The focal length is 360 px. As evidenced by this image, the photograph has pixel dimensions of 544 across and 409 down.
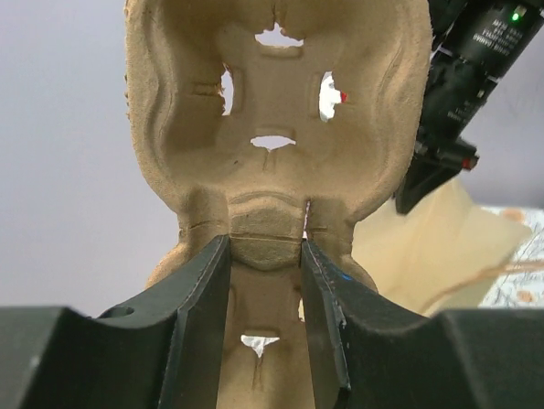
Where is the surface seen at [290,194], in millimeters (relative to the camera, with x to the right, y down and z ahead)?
(7, -4, 139)

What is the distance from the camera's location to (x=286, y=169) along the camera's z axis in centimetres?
15.3

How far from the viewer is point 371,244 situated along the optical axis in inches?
16.07

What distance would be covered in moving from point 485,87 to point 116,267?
1.997 feet

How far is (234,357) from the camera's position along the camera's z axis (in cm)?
16.9

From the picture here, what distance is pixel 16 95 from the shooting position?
49.0 cm

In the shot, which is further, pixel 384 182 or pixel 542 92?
pixel 542 92

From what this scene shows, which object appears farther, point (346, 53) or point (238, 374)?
point (238, 374)

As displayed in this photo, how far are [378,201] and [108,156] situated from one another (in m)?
0.58

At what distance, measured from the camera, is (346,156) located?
0.494 feet

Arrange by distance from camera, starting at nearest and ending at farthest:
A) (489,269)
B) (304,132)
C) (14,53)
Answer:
(304,132)
(489,269)
(14,53)

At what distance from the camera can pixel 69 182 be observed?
21.93 inches

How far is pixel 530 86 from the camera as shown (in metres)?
0.58

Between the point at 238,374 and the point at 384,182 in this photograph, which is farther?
the point at 238,374

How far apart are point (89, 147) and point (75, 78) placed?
10.9 centimetres

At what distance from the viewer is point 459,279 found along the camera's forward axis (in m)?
0.35

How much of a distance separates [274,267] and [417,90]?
3.34 inches

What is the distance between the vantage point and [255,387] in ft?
0.56

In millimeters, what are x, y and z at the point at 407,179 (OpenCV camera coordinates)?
(134, -25, 356)

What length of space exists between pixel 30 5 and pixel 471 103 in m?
0.58

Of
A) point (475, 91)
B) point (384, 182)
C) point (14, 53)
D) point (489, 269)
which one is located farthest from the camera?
point (14, 53)

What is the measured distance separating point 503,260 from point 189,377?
14.32 inches

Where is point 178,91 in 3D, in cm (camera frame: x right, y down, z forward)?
(-3.5, -4.2, 13.3)
